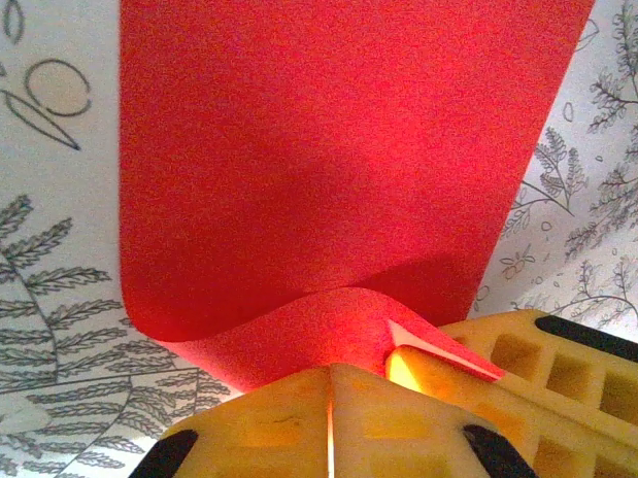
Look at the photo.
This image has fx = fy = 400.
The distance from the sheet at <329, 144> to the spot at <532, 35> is 0.06 m.
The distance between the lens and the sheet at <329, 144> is 0.08 m.
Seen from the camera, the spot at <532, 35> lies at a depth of 0.09 m.
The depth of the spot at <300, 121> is 0.07 m.
